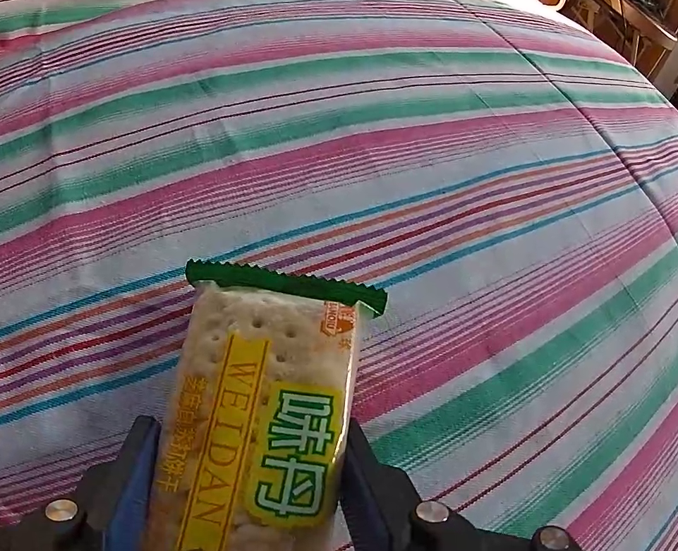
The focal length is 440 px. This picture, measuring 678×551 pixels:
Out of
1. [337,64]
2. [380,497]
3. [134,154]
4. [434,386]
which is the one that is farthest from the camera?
[337,64]

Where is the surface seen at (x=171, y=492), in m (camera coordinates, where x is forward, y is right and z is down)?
(0.088, -0.038, 0.052)

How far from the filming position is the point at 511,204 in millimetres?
191

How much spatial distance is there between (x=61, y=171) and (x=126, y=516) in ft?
0.474

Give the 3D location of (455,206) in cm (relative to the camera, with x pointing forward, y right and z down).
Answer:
(18.1, 5.1, -3.0)

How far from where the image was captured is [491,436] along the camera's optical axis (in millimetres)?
132

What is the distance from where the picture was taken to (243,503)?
89 millimetres

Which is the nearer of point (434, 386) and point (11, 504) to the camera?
point (11, 504)

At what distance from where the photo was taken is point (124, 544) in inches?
2.56

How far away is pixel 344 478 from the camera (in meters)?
0.098

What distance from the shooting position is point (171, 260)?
14.0 centimetres

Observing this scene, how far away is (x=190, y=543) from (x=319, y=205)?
12.5cm

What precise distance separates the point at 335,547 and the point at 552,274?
0.460 ft

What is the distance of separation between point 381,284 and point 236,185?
0.067 metres

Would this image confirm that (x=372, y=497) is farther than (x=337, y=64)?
No

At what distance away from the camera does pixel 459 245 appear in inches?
6.69

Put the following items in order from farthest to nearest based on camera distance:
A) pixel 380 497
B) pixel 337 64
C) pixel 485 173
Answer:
pixel 337 64 > pixel 485 173 > pixel 380 497

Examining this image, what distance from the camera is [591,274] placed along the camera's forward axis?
0.183 metres

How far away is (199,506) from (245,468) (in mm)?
14

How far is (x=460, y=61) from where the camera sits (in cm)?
25.6

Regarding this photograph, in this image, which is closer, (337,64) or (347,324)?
(347,324)

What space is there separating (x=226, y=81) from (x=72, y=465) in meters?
0.183

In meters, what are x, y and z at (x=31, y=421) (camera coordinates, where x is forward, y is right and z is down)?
(0.101, -0.092, 0.044)
